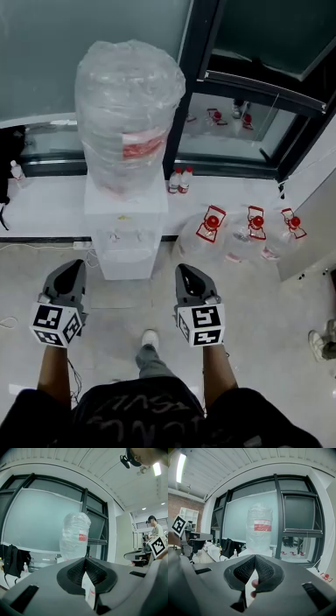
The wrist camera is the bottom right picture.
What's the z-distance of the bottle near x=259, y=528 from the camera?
around 39.9 centimetres
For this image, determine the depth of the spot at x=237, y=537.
around 131.6 centimetres
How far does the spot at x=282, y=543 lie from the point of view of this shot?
around 86.3 centimetres
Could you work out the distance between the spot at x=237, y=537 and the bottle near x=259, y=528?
around 104.7 centimetres
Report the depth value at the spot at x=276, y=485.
around 77.8 centimetres
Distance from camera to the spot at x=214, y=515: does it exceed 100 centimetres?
yes
